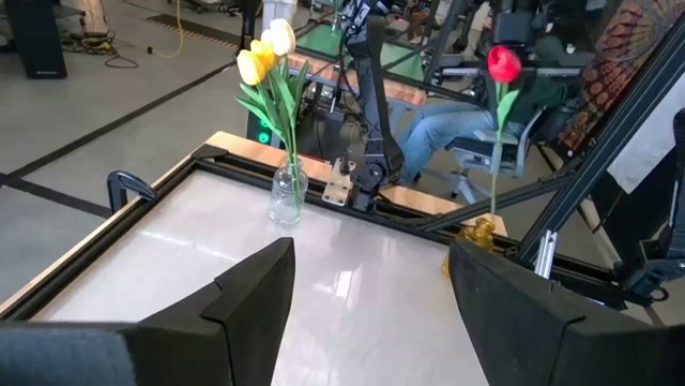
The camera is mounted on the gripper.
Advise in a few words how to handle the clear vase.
Grip gently and keep it upright.
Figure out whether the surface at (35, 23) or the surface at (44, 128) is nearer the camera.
surface at (44, 128)
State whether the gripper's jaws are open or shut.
The gripper's jaws are open.
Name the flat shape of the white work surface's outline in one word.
Rectangular
